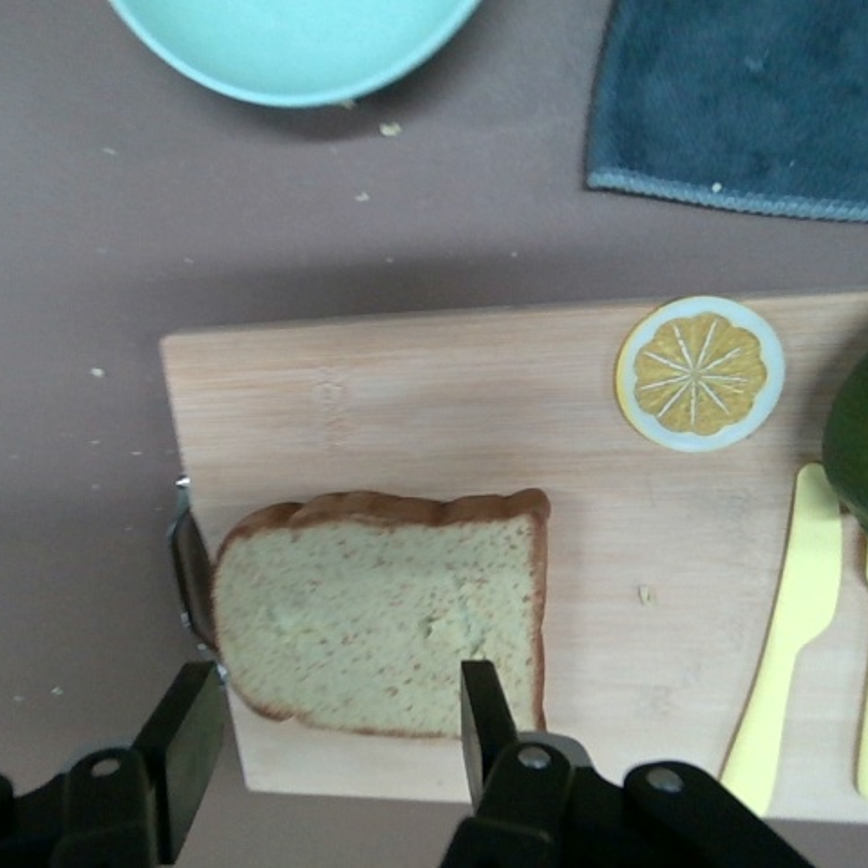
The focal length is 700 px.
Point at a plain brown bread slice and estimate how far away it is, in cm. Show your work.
Pixel: (355, 597)
Opposite edges: (214, 617), (541, 611)
Size in pixels = sqrt((541 - 214)**2 + (617 - 611)**2) = 327 px
Physical size ~ 14.0 cm
Distance from the camera = focal length * physical size / size in pixels = 700 * 14.0 / 327 = 30.0 cm
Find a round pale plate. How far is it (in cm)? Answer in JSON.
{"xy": [295, 53], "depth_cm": 22.7}
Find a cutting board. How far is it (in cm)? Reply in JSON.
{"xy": [431, 405], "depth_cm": 27.8}
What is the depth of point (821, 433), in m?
0.257
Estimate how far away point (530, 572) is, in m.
0.277
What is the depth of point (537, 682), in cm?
29.4
